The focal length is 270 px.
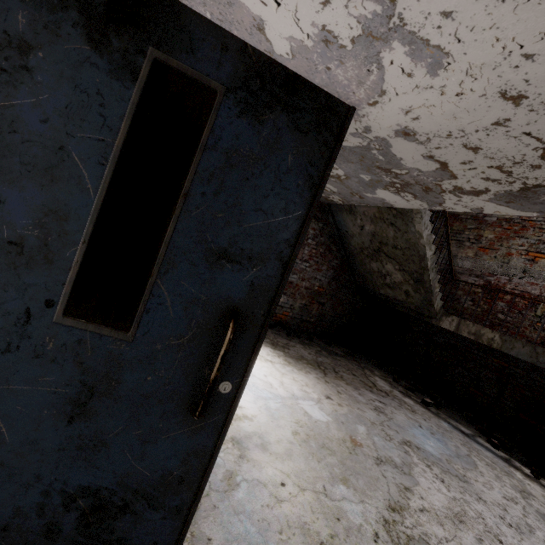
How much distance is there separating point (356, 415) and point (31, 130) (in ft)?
13.3

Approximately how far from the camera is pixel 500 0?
55.6 inches

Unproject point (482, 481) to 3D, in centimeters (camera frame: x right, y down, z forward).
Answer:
(246, 245, 319)

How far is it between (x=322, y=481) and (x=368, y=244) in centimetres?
509

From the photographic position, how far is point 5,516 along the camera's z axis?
953mm

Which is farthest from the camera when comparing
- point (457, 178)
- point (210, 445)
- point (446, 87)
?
point (457, 178)

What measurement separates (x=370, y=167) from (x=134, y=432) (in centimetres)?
394

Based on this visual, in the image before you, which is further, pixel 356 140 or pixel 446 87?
pixel 356 140

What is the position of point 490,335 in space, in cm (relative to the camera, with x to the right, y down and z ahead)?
(426, 124, 531)

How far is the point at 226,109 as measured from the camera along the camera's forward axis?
36.6 inches

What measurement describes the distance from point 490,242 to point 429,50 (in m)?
7.07

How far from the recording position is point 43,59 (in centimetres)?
80

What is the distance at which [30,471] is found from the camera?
95 cm

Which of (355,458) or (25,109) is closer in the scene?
(25,109)

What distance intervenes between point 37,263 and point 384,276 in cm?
670

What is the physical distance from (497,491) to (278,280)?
13.4ft

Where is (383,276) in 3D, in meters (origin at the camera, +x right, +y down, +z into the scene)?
(2.70, 0.09, 6.63)

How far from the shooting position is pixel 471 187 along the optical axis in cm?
330

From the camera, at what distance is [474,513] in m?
2.55

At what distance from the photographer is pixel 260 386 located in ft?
11.1

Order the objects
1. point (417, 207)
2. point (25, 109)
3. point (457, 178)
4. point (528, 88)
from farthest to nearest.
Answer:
point (417, 207), point (457, 178), point (528, 88), point (25, 109)

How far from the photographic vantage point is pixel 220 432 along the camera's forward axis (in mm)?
1096

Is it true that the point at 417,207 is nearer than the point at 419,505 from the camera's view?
No
